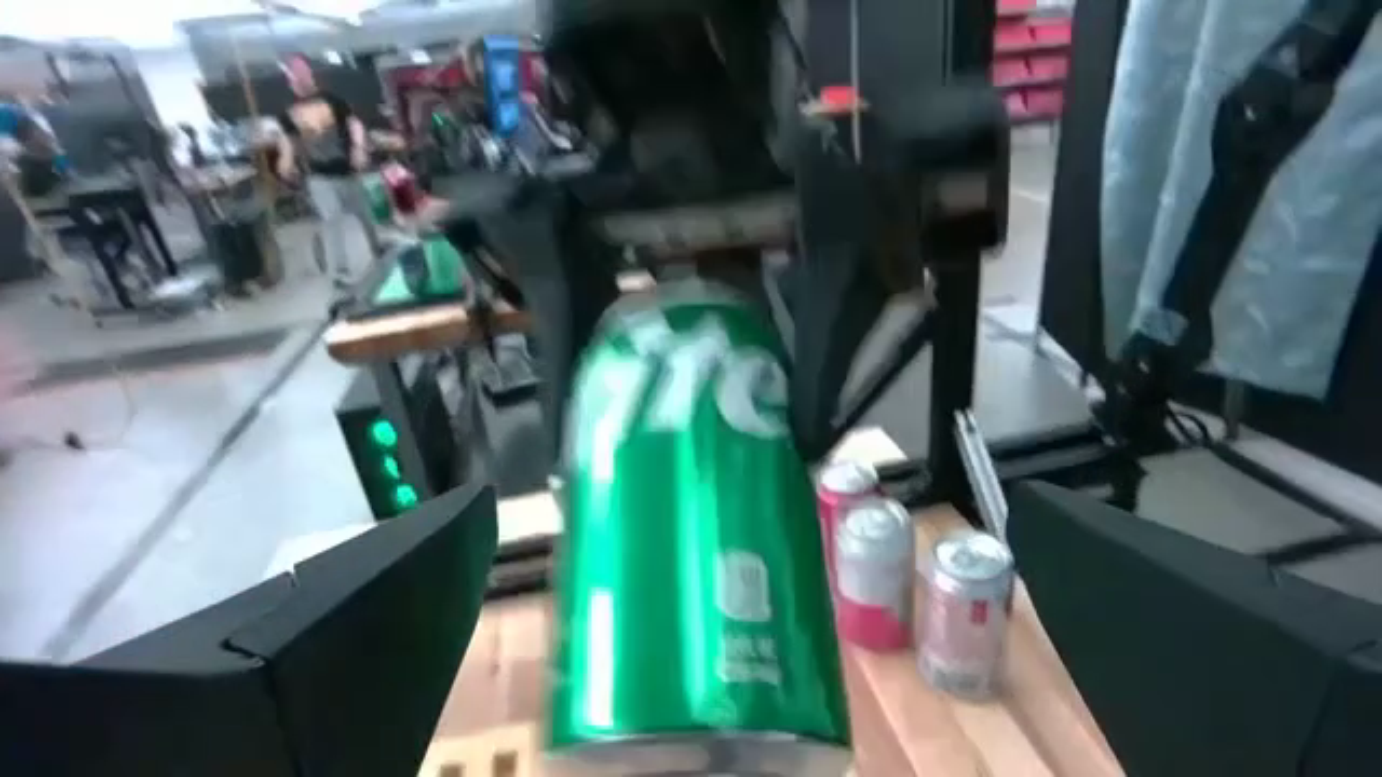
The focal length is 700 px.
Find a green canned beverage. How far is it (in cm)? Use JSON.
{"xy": [698, 683], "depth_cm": 12.7}
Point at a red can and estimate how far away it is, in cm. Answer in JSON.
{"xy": [847, 482], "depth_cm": 62.5}
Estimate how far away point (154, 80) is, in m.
4.409
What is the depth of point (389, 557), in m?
0.078
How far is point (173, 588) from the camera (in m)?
2.217
